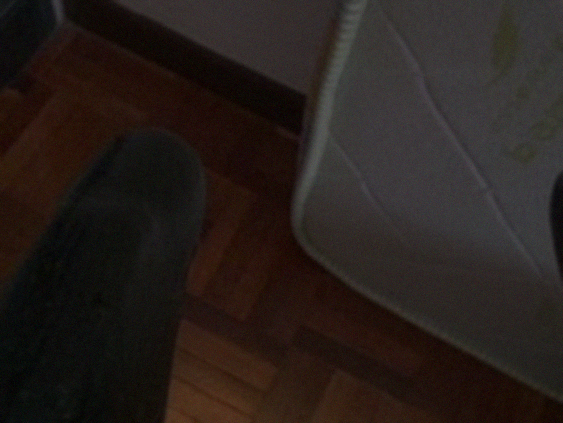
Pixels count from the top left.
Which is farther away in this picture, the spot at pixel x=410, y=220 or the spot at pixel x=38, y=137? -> the spot at pixel x=38, y=137
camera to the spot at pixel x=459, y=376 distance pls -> 77.7 centimeters
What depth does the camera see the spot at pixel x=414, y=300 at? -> 73.4 centimeters
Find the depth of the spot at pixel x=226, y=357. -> 75.8 centimeters
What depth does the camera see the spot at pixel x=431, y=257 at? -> 63.4 centimeters
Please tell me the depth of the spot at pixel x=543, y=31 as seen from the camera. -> 36.0 centimeters
